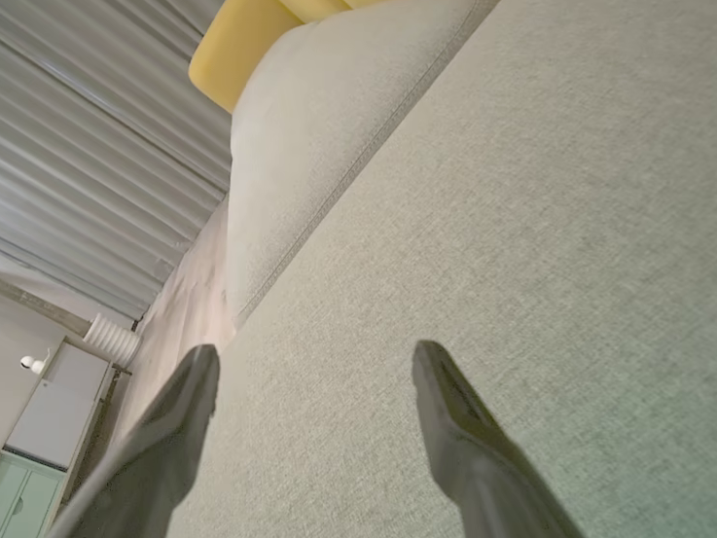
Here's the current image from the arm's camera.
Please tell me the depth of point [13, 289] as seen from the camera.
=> approx. 2.99 metres
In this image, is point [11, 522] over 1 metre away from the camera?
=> yes
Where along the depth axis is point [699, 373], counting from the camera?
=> approx. 0.14 metres
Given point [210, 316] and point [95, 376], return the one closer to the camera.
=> point [210, 316]
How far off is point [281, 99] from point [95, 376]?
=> approx. 2.42 metres
